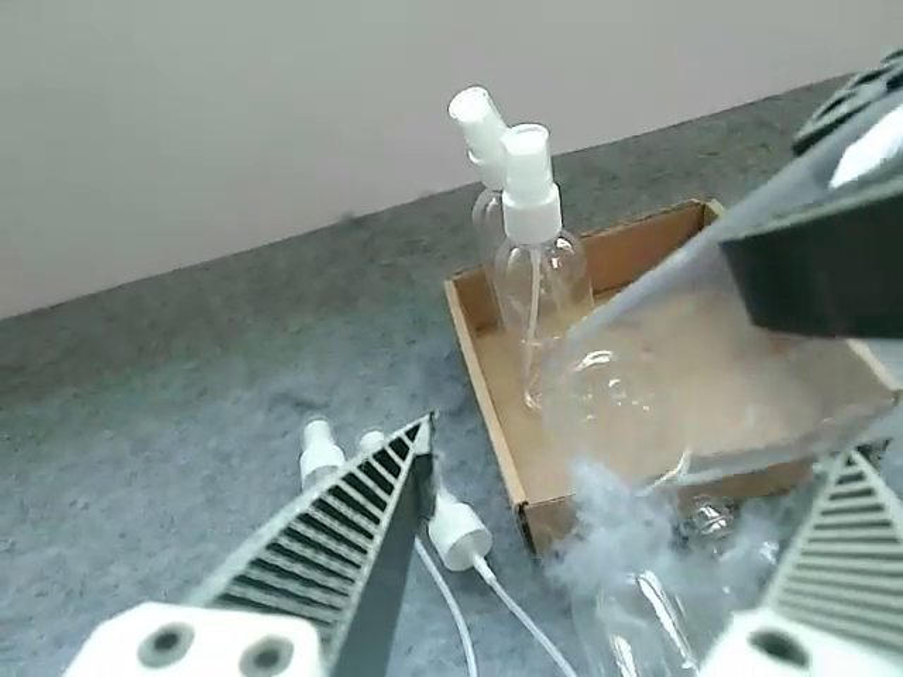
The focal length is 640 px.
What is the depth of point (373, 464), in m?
0.117
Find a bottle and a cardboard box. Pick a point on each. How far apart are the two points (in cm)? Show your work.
Bottle: pixel (543, 289), depth ≈ 25.0 cm
Cardboard box: pixel (622, 253), depth ≈ 34.3 cm
Difference across the image ≈ 6.2 cm
Depth difference = 34.3 − 25.0 = 9.3 cm
Total distance = √(difference across the image² + depth difference²) = √(6.2² + 9.3²) = 11.2 cm
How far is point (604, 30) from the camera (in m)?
0.428
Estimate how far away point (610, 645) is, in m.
0.220
